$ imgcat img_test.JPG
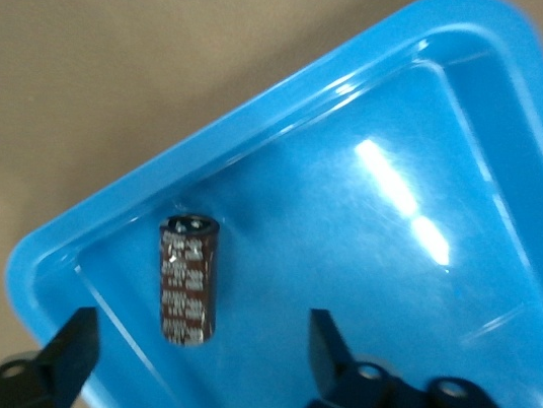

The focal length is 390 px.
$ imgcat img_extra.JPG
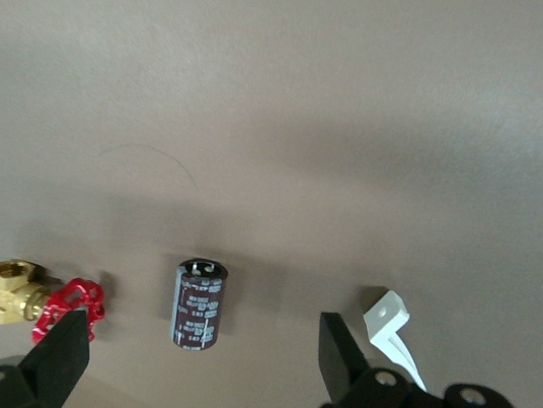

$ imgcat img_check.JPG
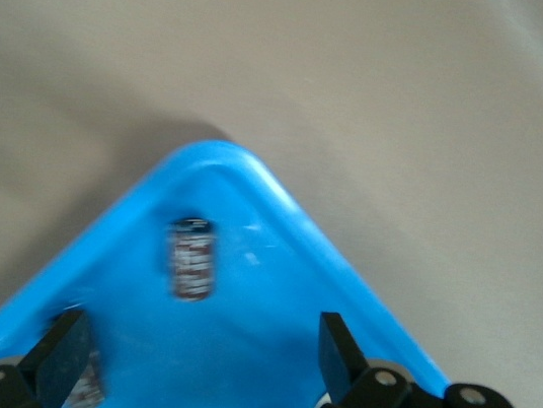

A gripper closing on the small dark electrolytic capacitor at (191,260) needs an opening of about 1 in.
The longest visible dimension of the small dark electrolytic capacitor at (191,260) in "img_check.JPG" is 2 in.
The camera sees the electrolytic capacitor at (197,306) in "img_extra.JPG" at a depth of 9 in.
